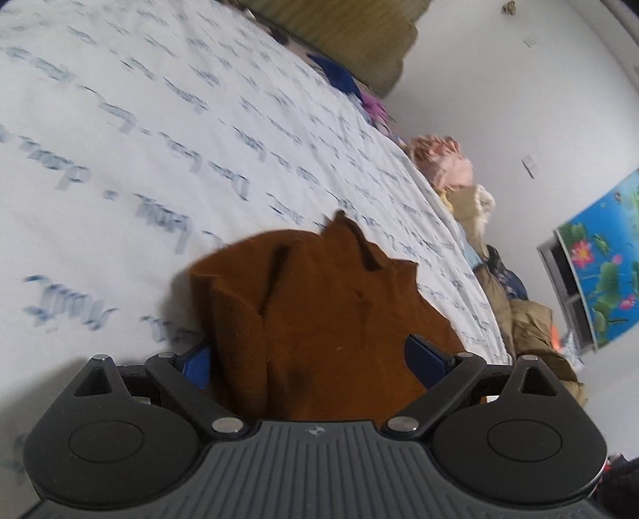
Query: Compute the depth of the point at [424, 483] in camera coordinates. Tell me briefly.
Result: The depth is 4.1 centimeters.
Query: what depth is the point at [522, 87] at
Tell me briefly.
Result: It's roughly 158.9 centimeters from the lens.
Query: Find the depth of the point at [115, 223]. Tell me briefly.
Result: The depth is 13.0 centimeters.
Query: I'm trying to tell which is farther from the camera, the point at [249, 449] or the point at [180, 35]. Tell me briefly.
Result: The point at [180, 35] is more distant.
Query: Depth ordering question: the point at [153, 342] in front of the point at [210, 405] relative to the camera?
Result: no
